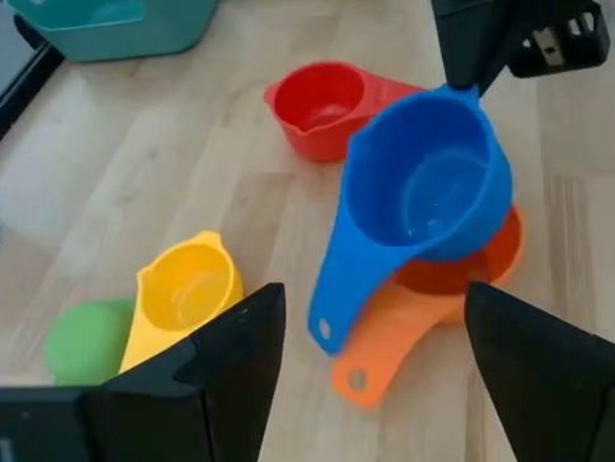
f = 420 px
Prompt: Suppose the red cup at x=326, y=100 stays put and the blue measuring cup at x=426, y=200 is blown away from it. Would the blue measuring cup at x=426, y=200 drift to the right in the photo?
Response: Yes

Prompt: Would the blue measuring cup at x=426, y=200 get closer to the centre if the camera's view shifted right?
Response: Yes

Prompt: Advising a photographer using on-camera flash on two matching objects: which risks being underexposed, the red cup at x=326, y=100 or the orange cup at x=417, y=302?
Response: The red cup

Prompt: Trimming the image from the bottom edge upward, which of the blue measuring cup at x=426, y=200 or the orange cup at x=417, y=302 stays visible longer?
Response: The blue measuring cup

